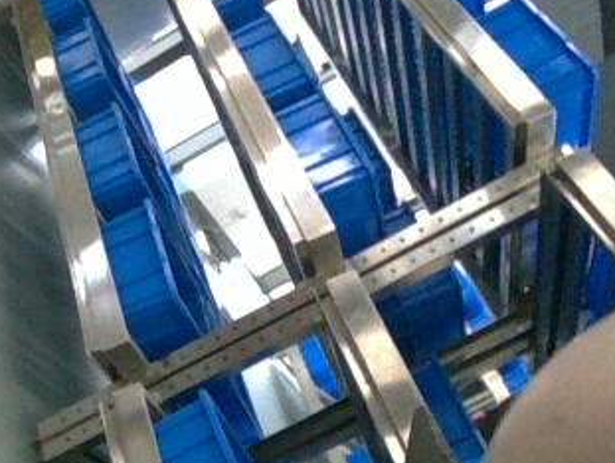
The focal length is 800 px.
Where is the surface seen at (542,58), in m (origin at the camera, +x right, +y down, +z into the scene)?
(0.557, -0.414, 1.977)

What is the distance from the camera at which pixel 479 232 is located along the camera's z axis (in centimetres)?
184.0

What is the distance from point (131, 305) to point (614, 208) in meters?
1.089

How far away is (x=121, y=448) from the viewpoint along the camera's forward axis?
1731 mm

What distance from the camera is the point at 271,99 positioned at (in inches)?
85.67

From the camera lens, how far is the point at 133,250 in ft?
6.650

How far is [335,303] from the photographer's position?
178.8cm

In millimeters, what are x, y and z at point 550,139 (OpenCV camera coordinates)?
(545, -208, 1871)

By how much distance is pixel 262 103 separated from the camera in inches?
80.93

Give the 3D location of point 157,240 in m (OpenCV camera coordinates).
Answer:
(-0.389, 0.024, 2.039)

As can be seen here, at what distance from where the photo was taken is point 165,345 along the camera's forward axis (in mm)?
1995

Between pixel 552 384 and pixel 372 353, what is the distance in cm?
159.1

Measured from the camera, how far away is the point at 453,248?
1.823 m

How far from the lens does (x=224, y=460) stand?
5.520ft
